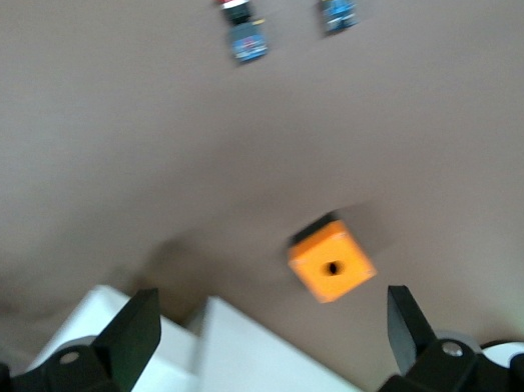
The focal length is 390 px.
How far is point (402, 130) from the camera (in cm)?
50.5
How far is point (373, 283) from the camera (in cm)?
57.1
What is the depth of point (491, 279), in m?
0.586
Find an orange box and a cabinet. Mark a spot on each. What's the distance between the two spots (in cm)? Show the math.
Orange box: at (332, 259), depth ≈ 48.2 cm
Cabinet: at (245, 353), depth ≈ 49.4 cm
Difference across the image ≈ 16.6 cm
Depth difference = 49.4 − 48.2 = 1.2 cm
Straight-line distance = √(difference across the image² + depth difference²) = √(16.6² + 1.2²) = 16.6 cm
